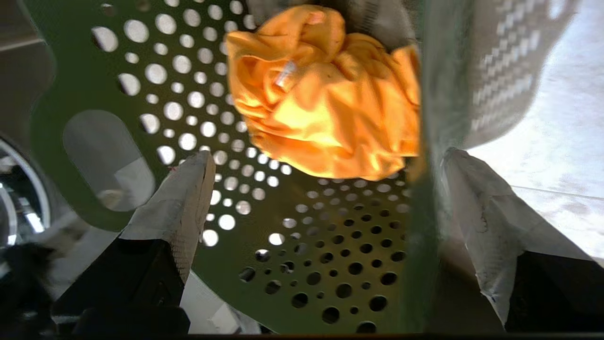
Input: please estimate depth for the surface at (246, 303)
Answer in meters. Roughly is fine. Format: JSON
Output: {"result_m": 0.34}
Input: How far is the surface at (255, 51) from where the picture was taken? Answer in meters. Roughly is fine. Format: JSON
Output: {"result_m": 0.27}
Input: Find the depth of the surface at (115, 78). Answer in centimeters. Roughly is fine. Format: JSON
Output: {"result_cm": 27}
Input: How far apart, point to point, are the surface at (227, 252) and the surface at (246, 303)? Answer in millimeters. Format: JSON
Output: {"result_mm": 66}
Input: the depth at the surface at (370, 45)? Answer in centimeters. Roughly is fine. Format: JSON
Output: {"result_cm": 27}
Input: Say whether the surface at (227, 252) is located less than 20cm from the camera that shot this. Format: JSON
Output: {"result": false}
